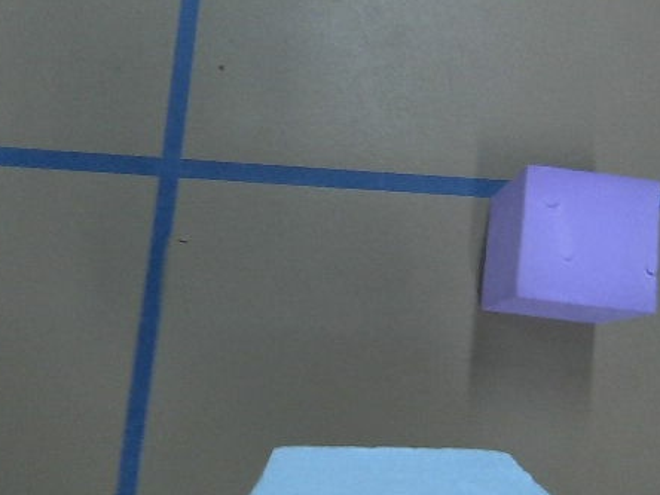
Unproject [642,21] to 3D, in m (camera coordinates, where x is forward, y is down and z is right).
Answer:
(0.385, -0.126, 0.175)

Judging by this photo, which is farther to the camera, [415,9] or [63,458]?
[415,9]

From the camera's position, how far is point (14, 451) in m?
0.33

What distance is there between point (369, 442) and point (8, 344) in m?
0.18

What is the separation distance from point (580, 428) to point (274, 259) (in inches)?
6.93

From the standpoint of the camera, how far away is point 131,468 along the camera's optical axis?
328 mm

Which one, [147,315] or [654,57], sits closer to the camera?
[147,315]

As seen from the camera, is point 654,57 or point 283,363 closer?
point 283,363

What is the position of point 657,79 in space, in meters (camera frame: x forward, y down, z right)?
(0.379, -0.093, 0.181)

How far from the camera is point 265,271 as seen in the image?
34.9 centimetres

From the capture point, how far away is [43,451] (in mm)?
329

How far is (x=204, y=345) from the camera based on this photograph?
0.34m

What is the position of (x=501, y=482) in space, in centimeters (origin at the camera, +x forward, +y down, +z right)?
(13.5, 4.7, 3.4)

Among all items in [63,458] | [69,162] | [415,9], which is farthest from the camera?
[415,9]

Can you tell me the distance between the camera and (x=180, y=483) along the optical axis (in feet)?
1.07

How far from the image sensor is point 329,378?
340 mm

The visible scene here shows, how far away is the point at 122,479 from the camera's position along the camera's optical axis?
1.074ft

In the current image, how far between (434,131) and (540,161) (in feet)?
0.19

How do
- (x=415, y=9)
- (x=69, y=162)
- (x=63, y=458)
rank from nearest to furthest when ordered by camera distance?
(x=63, y=458) < (x=69, y=162) < (x=415, y=9)

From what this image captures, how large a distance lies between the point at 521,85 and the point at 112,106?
0.22 metres

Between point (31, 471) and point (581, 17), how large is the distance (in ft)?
1.22

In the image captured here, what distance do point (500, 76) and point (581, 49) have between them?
0.162 feet

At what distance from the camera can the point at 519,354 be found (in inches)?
13.61
